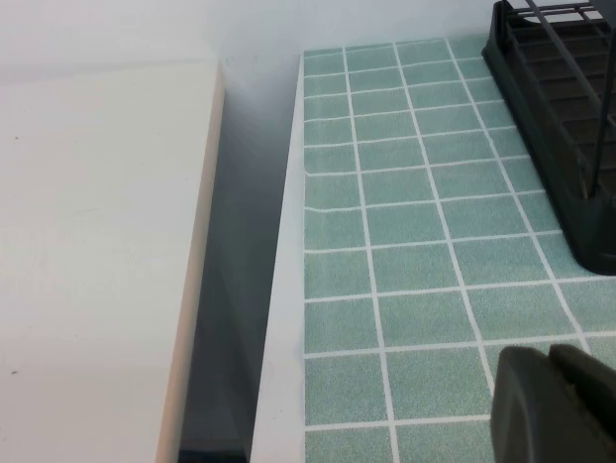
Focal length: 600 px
Operator: distance from camera to the surface at (546, 139)? [mm]
Robot: 401 millimetres.
Operator: distance from camera to the surface at (387, 227)? [mm]
Robot: 385 millimetres.
Operator: distance from camera to the surface at (521, 253)? [mm]
Robot: 355 millimetres.
Operator: distance from camera to the surface at (292, 375)? [mm]
Robot: 308 millimetres.
Operator: distance from camera to the surface at (362, 238)? [mm]
Robot: 381 millimetres.
Operator: distance from camera to the surface at (511, 289)? [mm]
Robot: 334 millimetres.
Operator: For this image, determine the depth of the surface at (583, 95). [mm]
Robot: 456 millimetres.
